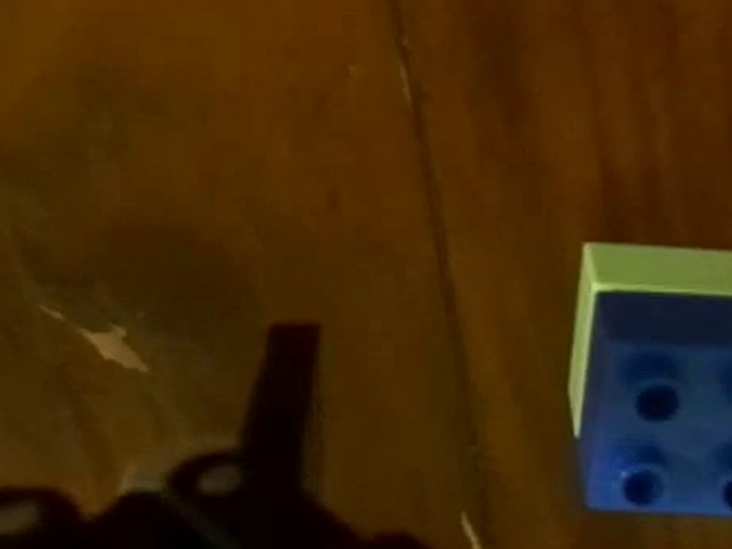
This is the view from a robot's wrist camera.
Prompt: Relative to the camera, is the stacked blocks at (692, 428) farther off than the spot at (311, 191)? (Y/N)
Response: N

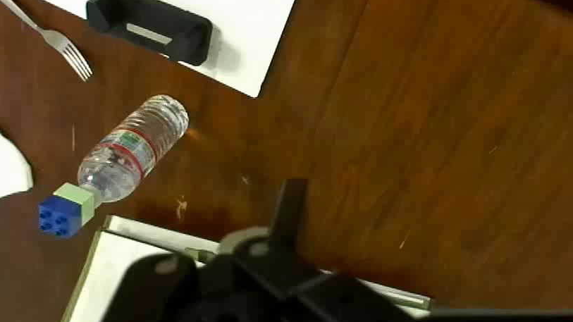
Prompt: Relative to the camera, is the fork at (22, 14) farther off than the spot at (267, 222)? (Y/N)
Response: N

